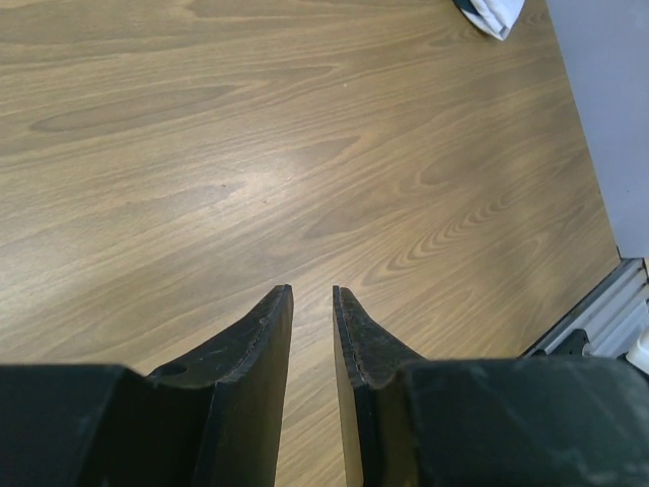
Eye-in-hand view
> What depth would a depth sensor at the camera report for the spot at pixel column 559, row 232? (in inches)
22.4 inches
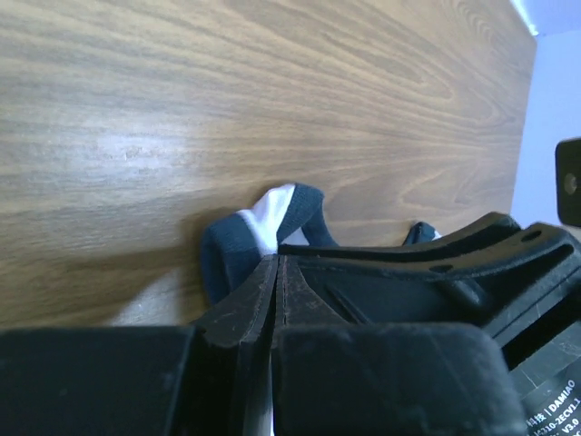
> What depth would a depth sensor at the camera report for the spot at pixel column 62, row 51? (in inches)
4.2 inches
